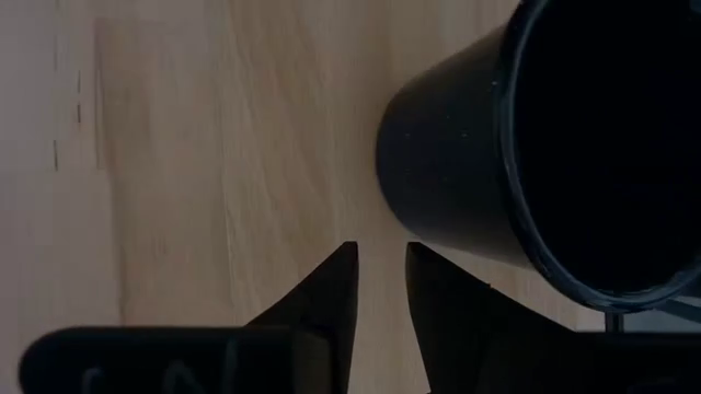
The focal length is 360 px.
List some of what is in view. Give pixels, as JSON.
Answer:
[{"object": "black mug", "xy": [548, 164]}]

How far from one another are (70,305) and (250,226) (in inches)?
3.95

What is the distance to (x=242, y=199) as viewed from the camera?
0.151 metres

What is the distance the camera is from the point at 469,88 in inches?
4.07

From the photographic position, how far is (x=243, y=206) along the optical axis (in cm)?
15.1

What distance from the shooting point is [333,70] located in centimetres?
16.2

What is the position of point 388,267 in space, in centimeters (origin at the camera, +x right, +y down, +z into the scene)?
(1.7, 3.3, 17.3)

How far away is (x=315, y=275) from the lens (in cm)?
8.1

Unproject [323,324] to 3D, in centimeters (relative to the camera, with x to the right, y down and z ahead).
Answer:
(-0.5, 2.1, 6.0)

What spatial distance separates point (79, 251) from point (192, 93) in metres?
0.094

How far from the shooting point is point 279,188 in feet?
0.511

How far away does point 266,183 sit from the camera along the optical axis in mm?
154

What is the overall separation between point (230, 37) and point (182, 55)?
0.050 meters

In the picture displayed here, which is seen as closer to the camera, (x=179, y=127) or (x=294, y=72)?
(x=294, y=72)

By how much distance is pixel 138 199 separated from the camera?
17.7 centimetres

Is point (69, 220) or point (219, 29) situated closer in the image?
point (219, 29)

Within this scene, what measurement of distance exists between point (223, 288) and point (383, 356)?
0.091m

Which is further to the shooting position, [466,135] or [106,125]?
[106,125]
